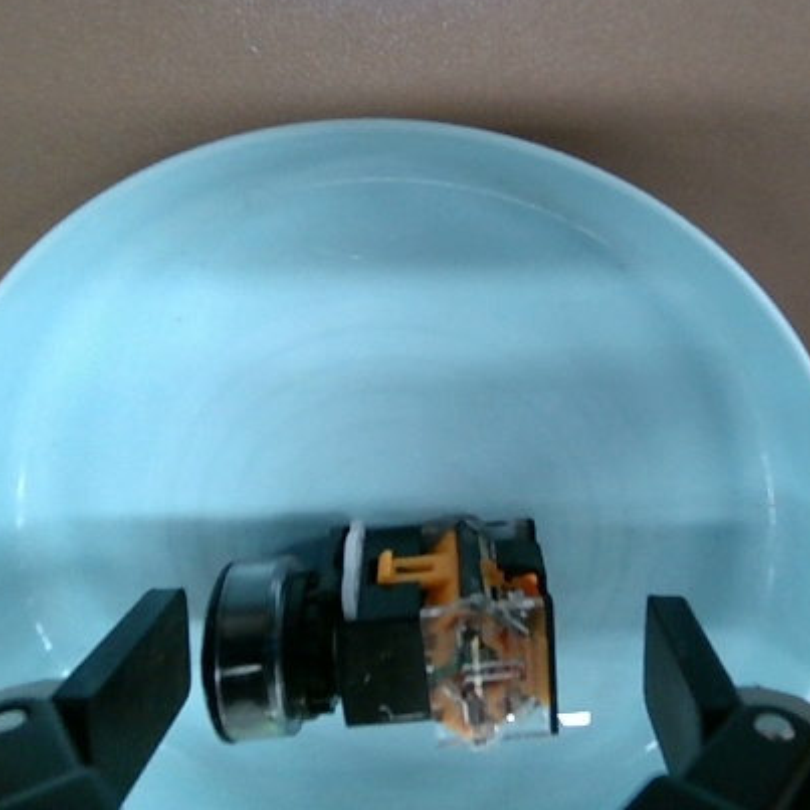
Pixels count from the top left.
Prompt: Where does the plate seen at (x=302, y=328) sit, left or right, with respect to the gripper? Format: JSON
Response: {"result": "left"}

